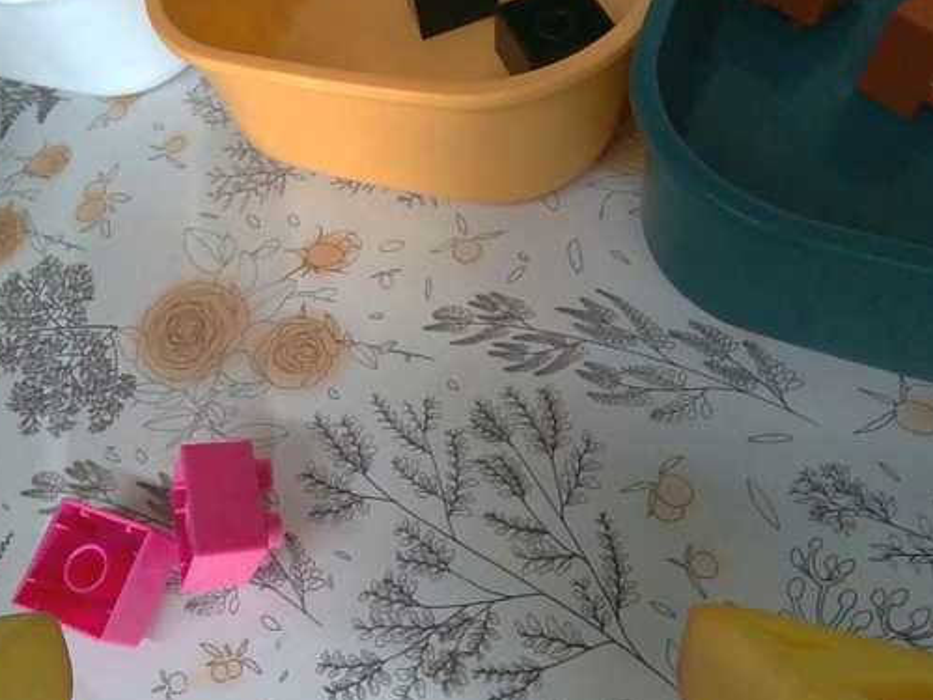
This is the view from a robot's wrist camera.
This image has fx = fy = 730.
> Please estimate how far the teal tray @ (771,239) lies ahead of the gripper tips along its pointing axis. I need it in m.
0.078 metres
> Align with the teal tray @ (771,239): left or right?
Right
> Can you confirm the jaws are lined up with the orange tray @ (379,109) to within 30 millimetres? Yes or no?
No
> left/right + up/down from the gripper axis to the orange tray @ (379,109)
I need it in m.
0.004 metres to the right; 0.051 metres up
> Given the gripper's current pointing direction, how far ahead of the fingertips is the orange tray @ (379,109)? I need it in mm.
146 millimetres
